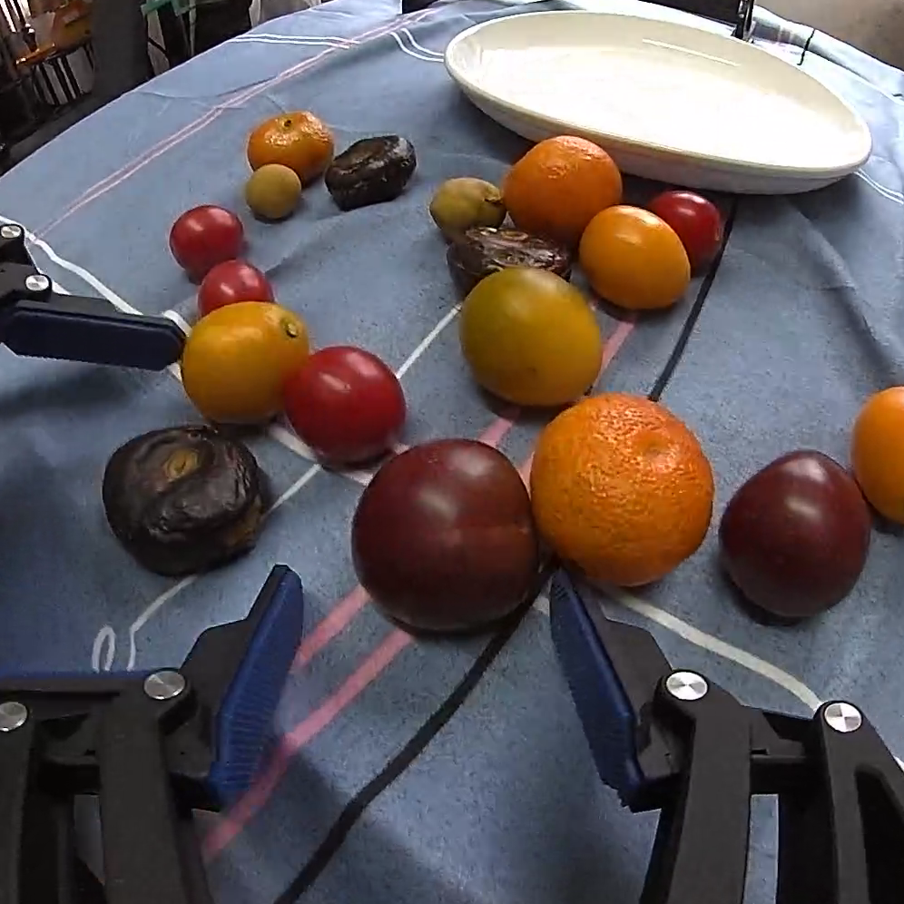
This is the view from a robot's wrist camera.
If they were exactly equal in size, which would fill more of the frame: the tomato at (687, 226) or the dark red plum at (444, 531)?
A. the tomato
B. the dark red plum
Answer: B. the dark red plum
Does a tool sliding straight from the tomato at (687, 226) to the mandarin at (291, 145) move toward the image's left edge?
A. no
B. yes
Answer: B. yes
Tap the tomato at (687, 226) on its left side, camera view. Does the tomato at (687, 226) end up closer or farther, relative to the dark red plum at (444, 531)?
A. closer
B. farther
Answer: B. farther
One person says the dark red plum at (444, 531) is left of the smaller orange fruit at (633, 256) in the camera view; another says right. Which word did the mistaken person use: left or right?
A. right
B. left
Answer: A. right
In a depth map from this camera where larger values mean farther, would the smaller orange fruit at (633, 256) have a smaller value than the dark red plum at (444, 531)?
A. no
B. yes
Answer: A. no
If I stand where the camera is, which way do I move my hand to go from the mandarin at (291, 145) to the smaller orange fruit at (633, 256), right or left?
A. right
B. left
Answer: A. right
